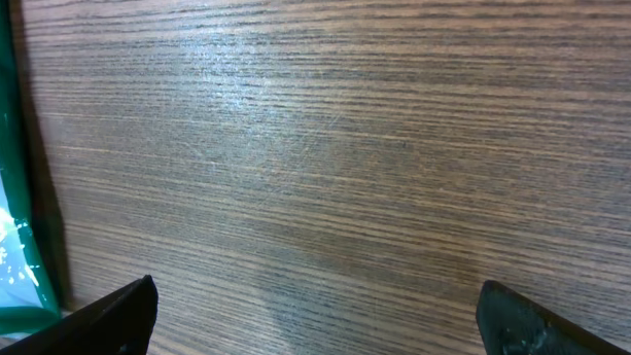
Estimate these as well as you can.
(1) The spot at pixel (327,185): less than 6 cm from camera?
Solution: No.
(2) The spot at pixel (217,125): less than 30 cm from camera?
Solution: Yes.
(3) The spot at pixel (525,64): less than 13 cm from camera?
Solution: Yes.
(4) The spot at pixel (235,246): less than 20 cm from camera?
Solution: Yes.
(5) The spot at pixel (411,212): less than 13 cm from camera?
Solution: Yes.
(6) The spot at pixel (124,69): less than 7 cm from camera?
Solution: No.
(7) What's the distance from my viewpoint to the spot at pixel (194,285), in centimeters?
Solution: 13.5
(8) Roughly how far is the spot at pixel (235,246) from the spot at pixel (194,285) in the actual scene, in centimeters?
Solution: 2.7
